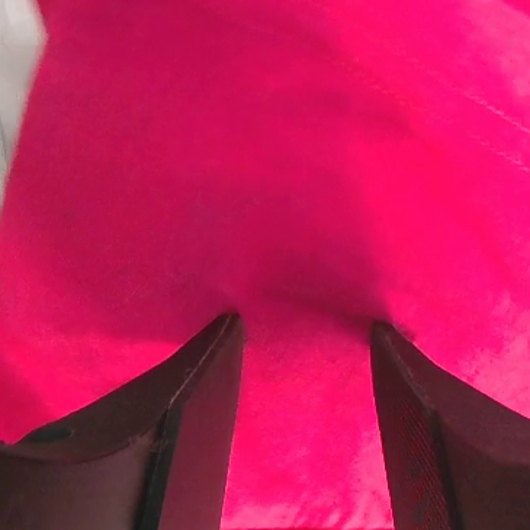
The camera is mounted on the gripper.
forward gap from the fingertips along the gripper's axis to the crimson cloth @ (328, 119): 0.8 inches
